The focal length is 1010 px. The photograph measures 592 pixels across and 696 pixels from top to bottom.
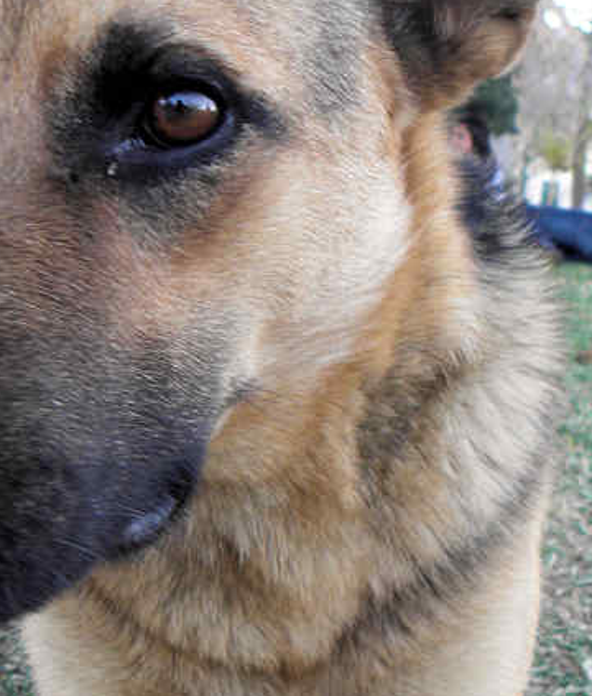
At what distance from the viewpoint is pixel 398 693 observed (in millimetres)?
2115

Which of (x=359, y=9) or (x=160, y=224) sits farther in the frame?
(x=359, y=9)

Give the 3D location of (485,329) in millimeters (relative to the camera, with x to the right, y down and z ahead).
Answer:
(415, -42, 2261)

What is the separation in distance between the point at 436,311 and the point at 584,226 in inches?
515

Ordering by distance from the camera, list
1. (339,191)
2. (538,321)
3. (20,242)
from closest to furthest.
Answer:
(20,242)
(339,191)
(538,321)

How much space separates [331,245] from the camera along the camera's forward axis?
189 centimetres

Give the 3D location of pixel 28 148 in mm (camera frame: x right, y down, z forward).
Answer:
(-444, -331, 1638)

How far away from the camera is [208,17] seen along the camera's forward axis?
1.74m

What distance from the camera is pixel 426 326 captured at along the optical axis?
2.13 meters

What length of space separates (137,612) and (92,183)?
94 cm

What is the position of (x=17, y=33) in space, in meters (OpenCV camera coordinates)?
(-0.49, -0.55, 1.71)

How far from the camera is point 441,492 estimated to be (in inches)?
86.1

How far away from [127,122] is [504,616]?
131cm

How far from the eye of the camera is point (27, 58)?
169 cm

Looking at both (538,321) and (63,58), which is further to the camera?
(538,321)

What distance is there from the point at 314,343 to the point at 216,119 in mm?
473

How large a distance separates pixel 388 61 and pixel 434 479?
0.88m

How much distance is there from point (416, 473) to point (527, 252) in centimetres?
78

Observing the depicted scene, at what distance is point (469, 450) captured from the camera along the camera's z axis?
2.24 meters

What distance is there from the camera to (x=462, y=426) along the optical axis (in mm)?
2227

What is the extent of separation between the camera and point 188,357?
1671 mm

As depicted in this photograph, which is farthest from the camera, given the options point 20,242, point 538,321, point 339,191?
point 538,321

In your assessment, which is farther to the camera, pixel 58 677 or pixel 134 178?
pixel 58 677
